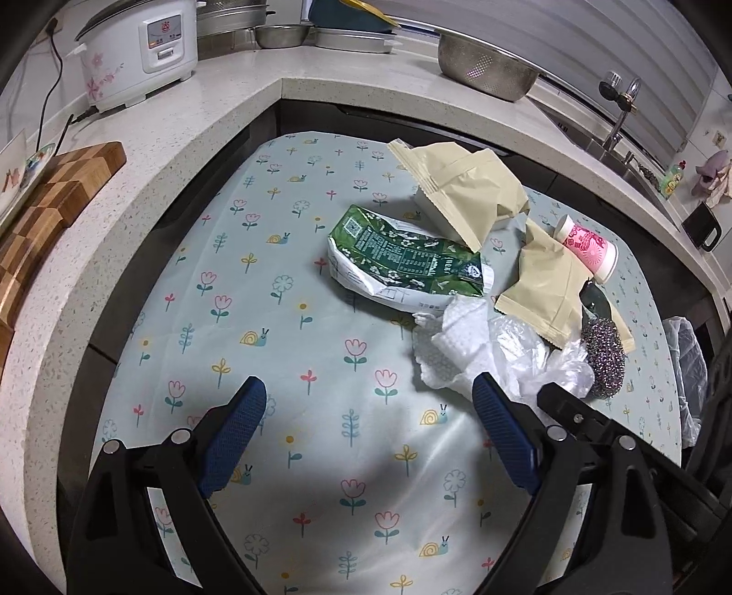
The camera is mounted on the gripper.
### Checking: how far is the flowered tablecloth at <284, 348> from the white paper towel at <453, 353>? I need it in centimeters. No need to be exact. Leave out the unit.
11

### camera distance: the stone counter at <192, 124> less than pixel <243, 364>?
no

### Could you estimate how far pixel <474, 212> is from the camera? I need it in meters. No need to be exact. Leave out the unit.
0.20

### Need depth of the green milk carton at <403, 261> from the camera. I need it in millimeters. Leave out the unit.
210

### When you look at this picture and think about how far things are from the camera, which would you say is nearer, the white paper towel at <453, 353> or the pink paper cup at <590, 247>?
white paper towel

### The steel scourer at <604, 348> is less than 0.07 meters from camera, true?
no

